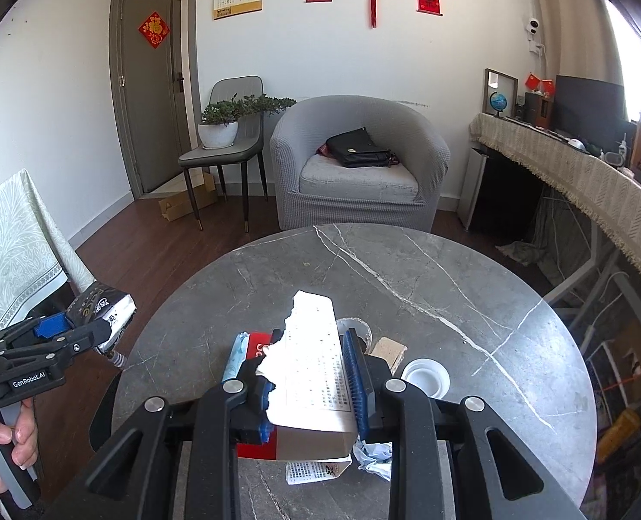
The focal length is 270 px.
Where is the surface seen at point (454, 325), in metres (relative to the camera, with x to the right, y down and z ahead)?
(0.135, 0.065, 0.236)

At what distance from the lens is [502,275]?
297mm

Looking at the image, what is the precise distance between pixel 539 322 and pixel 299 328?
297 millimetres

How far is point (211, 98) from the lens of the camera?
4.283 feet

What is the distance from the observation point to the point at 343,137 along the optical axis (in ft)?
4.171

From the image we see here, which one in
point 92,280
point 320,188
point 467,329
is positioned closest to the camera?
point 467,329

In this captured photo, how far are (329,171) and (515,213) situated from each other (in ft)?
3.749

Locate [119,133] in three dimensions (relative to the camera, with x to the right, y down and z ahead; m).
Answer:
(-1.647, -1.068, 1.540)

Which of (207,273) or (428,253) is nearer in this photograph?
(207,273)

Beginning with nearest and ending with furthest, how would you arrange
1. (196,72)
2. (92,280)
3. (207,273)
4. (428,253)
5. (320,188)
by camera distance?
(207,273) < (428,253) < (92,280) < (320,188) < (196,72)

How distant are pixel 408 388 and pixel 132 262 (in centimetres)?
151.0

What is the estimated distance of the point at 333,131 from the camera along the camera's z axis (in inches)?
50.92

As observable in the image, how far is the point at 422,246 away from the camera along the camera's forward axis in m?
0.348

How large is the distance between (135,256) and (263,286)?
1.345 metres

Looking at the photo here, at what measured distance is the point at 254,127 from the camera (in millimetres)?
1348

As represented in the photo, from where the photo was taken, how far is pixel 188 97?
2.153 metres

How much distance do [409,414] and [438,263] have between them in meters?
0.284

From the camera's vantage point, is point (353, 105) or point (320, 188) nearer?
point (320, 188)

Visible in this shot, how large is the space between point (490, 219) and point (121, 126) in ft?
9.095

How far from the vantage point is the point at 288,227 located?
1.149 meters

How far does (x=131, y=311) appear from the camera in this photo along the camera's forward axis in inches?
6.91

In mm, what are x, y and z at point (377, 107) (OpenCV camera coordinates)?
(308, -816, 1230)
